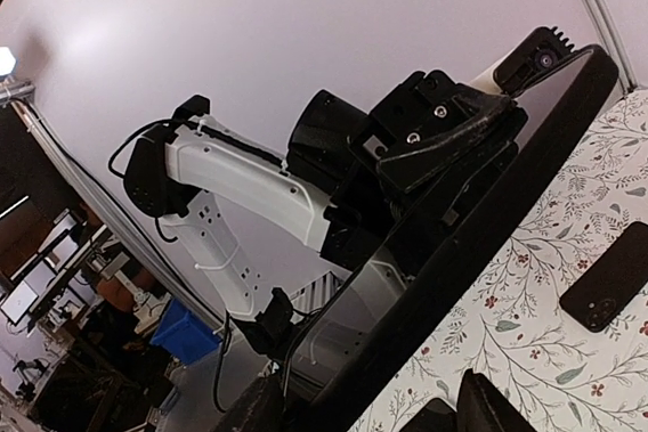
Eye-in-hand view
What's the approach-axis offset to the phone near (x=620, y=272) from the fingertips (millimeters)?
228 millimetres

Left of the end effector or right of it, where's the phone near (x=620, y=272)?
Right

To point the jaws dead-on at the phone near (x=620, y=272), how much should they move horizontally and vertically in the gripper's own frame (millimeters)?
282 millimetres right / 143 millimetres down

